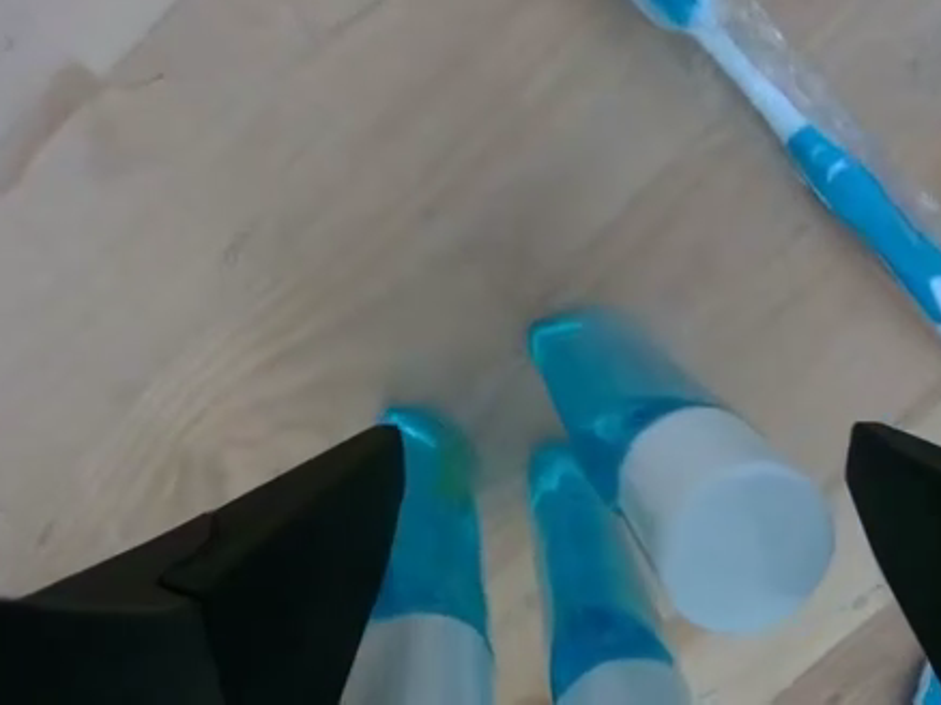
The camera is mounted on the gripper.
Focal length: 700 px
answer left or right: which way must the white cap at <727, 512> move to be horizontally centred in the image? left
Is the white cap at <727, 512> narrow enough for gripper fingers that max out at 30 mm? yes
